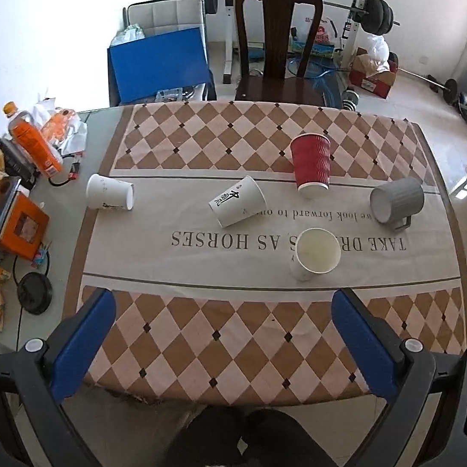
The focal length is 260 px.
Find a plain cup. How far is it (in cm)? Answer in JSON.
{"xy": [109, 192], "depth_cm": 47.9}
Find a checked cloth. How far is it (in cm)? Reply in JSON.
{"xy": [220, 333], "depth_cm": 40.9}
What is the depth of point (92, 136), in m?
0.637
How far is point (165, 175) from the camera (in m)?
0.562
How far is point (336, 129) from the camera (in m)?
0.615
